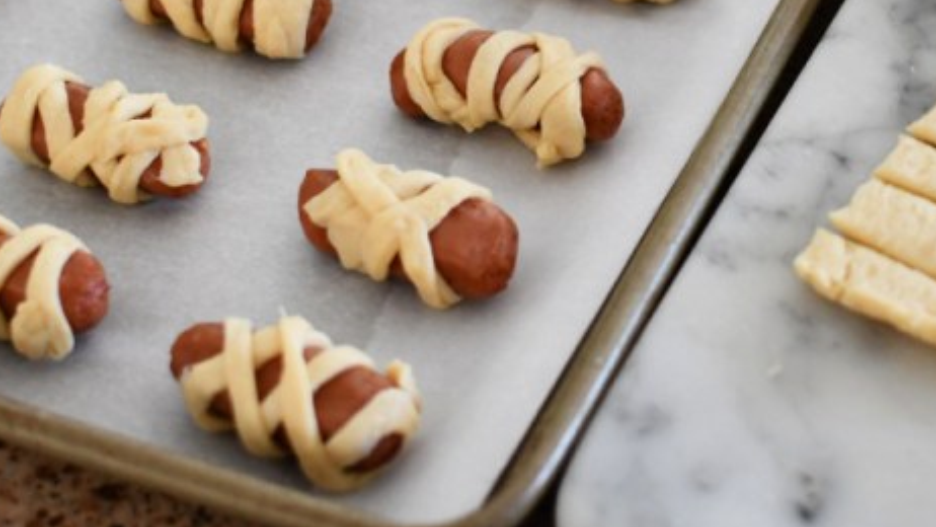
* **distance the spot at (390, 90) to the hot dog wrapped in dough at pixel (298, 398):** 12.3cm
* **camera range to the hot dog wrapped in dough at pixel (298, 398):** 67.8cm
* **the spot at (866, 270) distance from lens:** 69.7cm
